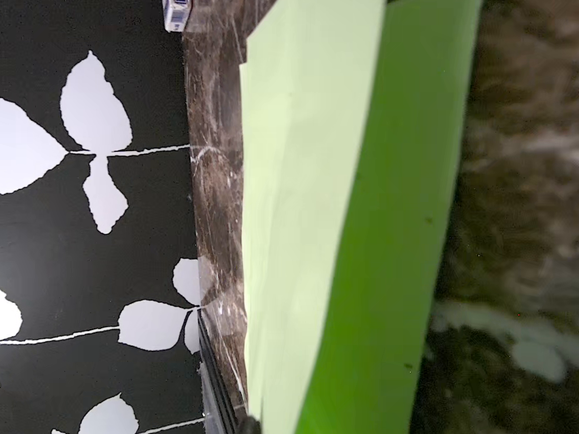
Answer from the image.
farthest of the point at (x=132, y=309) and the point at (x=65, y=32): the point at (x=132, y=309)
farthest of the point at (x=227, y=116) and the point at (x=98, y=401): the point at (x=98, y=401)
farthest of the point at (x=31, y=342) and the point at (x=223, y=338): the point at (x=31, y=342)
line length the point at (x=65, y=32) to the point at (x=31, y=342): 347 millimeters
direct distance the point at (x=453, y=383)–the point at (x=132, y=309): 462 millimeters
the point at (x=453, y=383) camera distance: 78 millimeters
